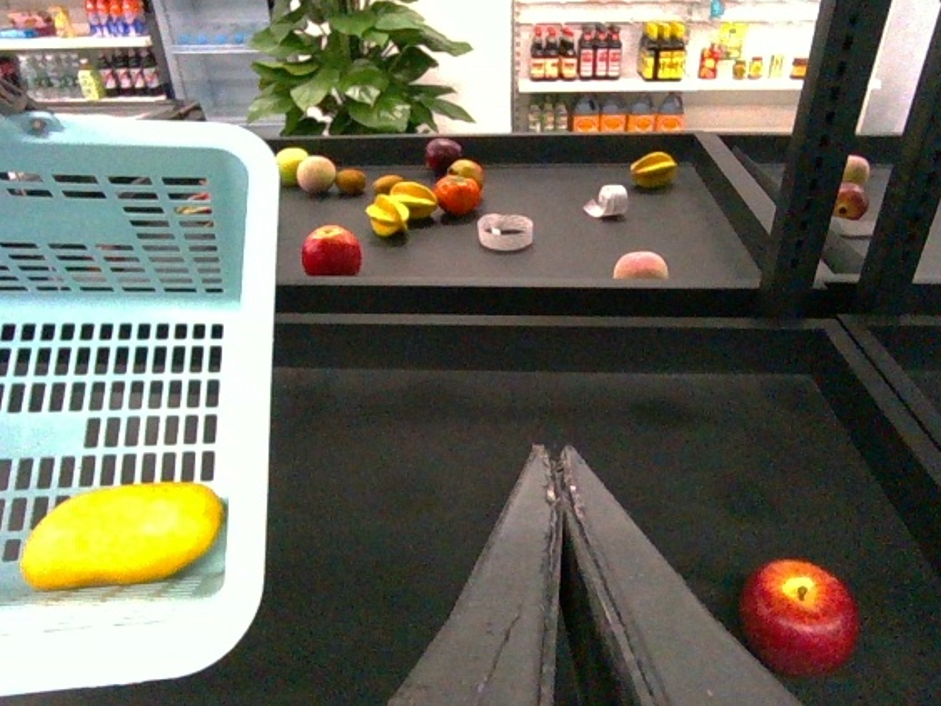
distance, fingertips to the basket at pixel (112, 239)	44 cm
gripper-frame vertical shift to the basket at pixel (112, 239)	down: 11 cm
